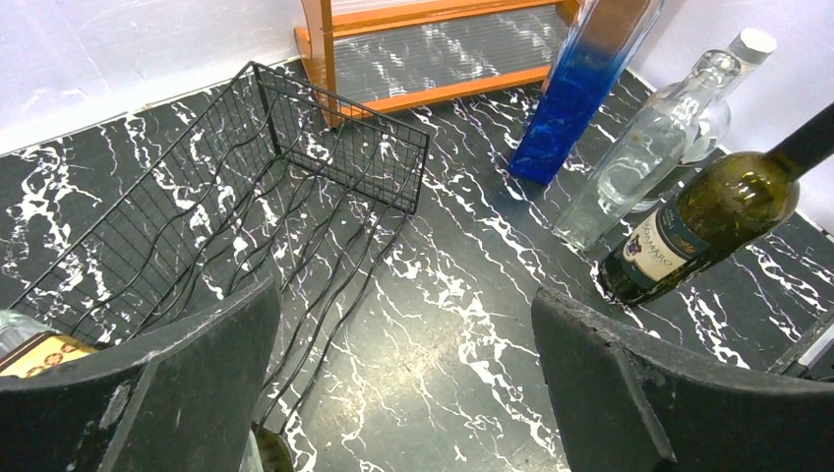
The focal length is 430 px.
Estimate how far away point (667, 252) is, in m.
0.410
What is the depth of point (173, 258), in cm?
47.2
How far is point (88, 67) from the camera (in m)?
0.516
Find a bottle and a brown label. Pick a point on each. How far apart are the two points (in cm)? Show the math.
Bottle: pixel (734, 204), depth ≈ 34.5 cm
Brown label: pixel (50, 349), depth ≈ 26.3 cm
Gap across the image ≈ 50.1 cm
Depth gap = 34.5 − 26.3 = 8.2 cm
Straight-line distance = √(gap across the image² + depth gap²) = √(50.1² + 8.2²) = 50.8 cm
